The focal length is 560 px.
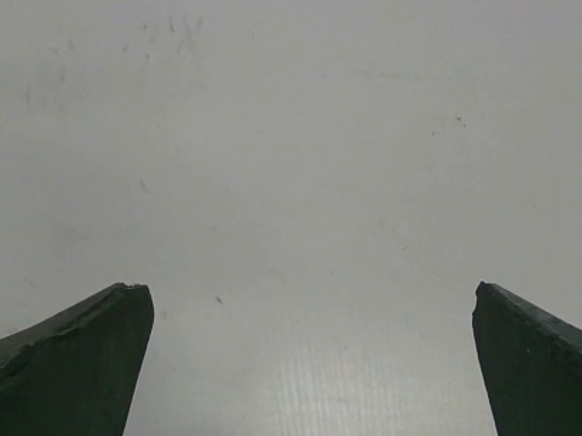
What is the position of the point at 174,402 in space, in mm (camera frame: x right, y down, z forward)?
(-70, 111, 337)

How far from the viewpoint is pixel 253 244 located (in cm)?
37.6

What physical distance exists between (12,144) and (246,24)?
186 mm

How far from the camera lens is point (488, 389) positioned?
0.133 meters

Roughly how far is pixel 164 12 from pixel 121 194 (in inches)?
5.67

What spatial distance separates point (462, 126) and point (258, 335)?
0.754ft

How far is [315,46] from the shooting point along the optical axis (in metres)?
0.432

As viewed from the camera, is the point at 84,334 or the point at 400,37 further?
the point at 400,37

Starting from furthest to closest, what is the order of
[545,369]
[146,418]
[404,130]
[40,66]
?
1. [404,130]
2. [40,66]
3. [146,418]
4. [545,369]

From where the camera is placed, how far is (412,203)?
0.410 meters

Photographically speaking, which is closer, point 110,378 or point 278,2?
point 110,378

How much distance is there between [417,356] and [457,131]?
0.179 m

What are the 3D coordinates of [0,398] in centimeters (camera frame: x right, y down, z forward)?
(-4.3, 2.7, 8.3)

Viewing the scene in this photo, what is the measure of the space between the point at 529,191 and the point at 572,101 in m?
0.101

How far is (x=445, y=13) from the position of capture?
18.44 inches

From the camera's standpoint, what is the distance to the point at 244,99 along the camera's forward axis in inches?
15.99

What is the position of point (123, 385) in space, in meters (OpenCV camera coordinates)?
(-0.040, 0.040, 0.133)

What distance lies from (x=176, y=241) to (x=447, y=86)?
0.813ft

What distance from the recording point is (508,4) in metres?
0.486

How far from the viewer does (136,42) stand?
1.316 ft

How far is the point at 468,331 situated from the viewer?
0.390 metres

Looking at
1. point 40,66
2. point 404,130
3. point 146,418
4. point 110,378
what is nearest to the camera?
point 110,378

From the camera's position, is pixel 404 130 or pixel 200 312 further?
pixel 404 130
